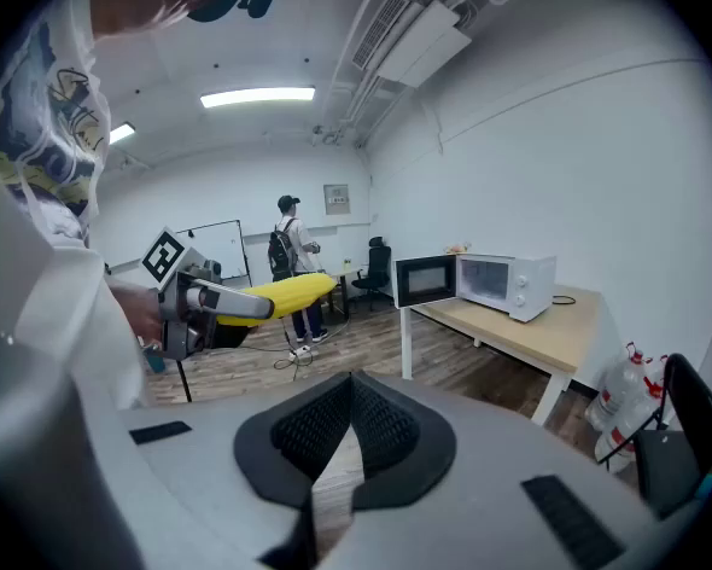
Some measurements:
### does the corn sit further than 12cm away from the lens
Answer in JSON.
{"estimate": true}

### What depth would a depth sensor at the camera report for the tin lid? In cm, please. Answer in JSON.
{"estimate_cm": null}

